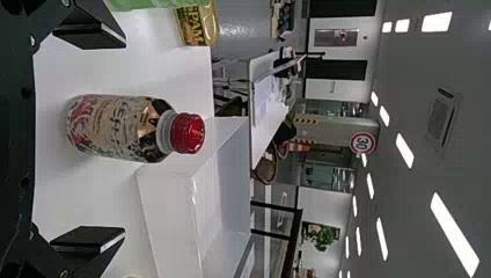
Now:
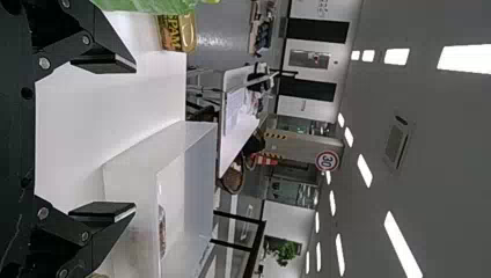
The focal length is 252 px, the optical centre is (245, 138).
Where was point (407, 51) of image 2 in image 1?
[449, 15]
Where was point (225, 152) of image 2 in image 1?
[256, 143]
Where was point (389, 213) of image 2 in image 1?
[436, 194]
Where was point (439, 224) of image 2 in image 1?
out of view
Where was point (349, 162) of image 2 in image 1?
[386, 143]
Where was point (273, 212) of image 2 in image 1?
[308, 198]
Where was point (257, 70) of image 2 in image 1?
[283, 55]
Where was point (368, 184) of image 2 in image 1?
[410, 165]
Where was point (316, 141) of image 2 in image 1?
[349, 123]
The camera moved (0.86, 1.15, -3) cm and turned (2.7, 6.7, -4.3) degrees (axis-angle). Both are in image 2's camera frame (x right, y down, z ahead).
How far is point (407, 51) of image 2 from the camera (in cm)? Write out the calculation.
Match in image 1: (449, 15)
Lens distortion: small
With the camera's turn undone = (449, 15) rotated by (-2.7, -6.7, 4.3) degrees = (408, 52)
Disparity in x = 408 - 407 = 1 px, too small to triangulate
Depth ≈ 436.7 cm
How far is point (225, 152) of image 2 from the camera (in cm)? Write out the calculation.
Match in image 1: (256, 143)
Lens distortion: small
With the camera's turn undone = (256, 143) rotated by (-2.7, -6.7, 4.3) degrees = (226, 155)
Disparity in y = 155 - 152 = 3 px, too small to triangulate
Depth ≈ 145.6 cm
